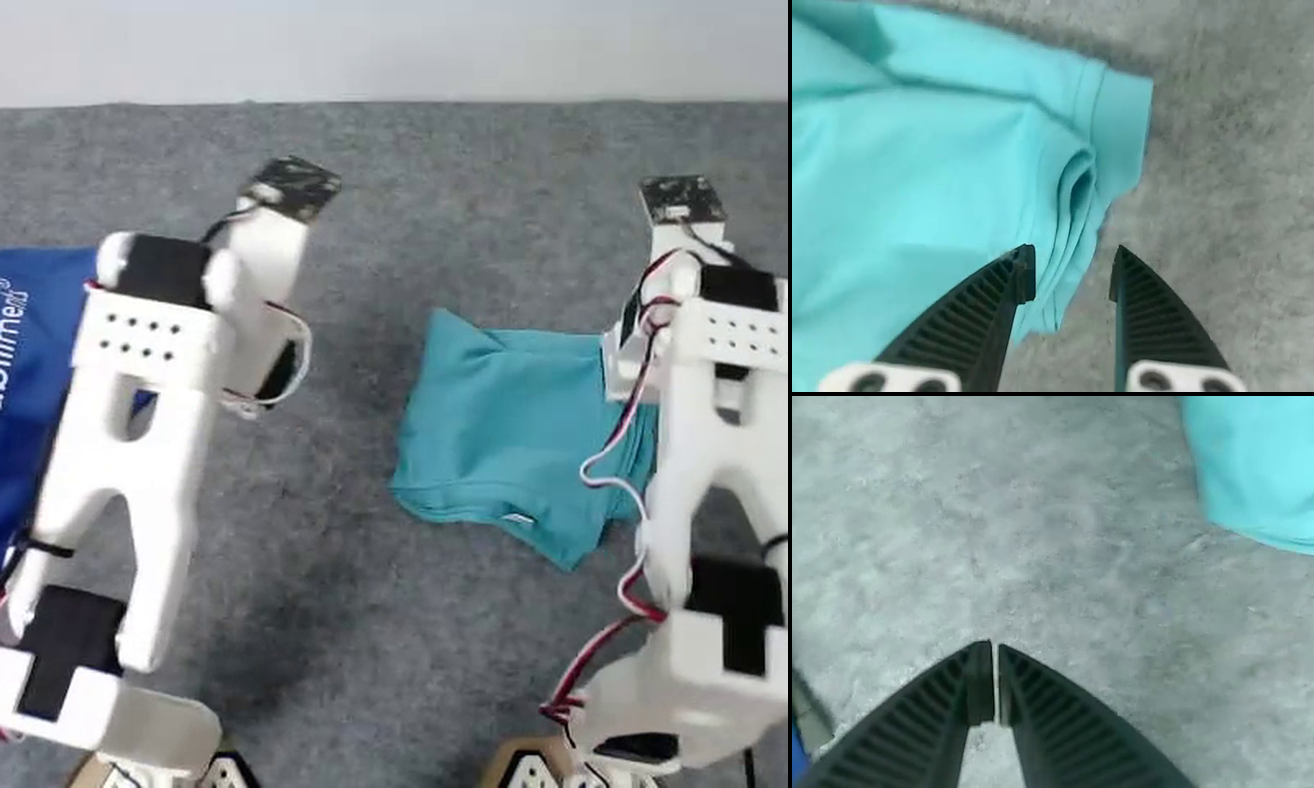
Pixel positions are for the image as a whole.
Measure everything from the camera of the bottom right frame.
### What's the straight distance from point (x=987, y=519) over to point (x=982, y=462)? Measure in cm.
Around 2.4 cm.

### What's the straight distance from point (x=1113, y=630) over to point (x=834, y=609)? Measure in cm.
Around 12.5 cm.

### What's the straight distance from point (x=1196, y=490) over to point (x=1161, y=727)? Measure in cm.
Around 11.1 cm.

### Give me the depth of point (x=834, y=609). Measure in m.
Around 0.231 m.

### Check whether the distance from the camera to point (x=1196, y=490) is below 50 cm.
Yes.

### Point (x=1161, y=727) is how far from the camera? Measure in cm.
Around 25.3 cm.

